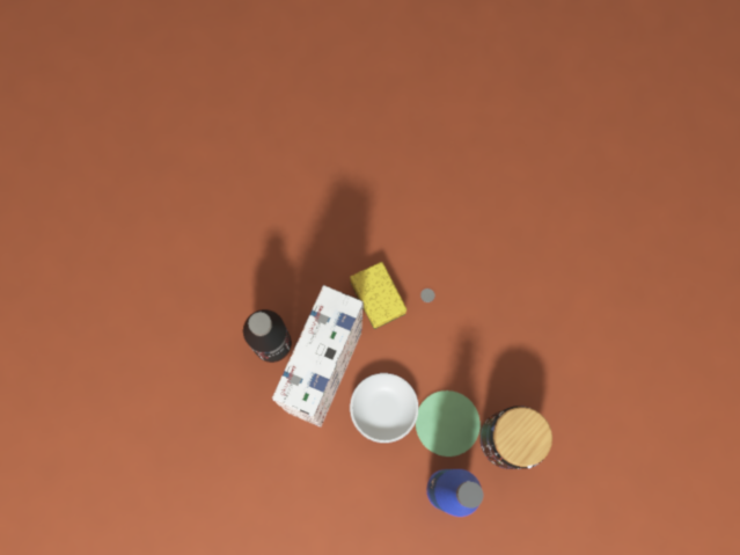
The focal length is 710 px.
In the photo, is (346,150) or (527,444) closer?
(527,444)

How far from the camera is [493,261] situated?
1.159 meters

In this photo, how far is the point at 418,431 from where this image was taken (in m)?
1.079

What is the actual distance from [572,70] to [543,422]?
0.645 m

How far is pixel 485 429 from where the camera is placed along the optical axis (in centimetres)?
103.7

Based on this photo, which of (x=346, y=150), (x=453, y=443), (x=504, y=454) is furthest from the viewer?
(x=346, y=150)

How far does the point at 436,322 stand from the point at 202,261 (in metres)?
0.392

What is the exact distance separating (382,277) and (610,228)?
1.300 ft

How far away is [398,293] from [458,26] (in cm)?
51.2

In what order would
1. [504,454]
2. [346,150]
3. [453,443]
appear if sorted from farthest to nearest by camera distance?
[346,150] → [453,443] → [504,454]

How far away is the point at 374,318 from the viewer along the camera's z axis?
3.599ft

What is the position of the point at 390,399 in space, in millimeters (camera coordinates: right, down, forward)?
(32, 188, 1091)

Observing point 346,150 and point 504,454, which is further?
point 346,150

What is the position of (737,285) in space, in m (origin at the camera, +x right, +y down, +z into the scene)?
(0.603, 0.013, 1.157)

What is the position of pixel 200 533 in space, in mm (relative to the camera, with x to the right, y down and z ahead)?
(-249, 376, 1037)

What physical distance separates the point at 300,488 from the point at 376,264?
36.1cm

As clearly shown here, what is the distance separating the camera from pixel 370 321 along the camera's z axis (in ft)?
3.691

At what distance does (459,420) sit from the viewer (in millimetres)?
1085

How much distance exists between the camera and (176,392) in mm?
1091

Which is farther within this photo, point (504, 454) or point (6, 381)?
point (6, 381)

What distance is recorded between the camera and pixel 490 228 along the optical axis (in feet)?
3.850

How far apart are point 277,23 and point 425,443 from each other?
2.548 feet

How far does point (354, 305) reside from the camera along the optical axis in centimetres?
91.2
